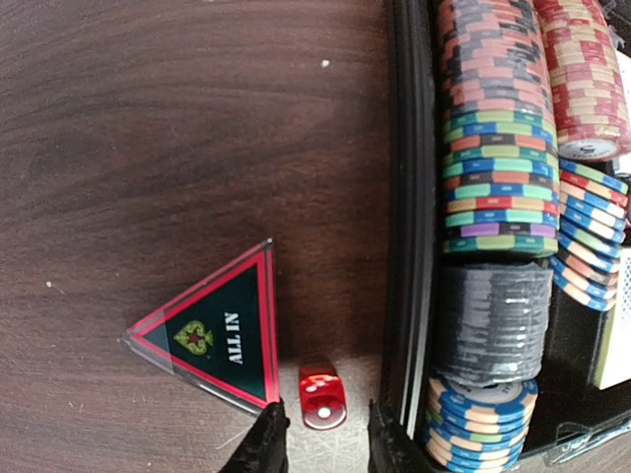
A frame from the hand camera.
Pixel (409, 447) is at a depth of 66 mm.
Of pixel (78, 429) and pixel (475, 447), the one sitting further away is pixel (78, 429).
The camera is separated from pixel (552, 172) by 78 mm.
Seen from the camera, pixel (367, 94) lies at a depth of 116 mm.
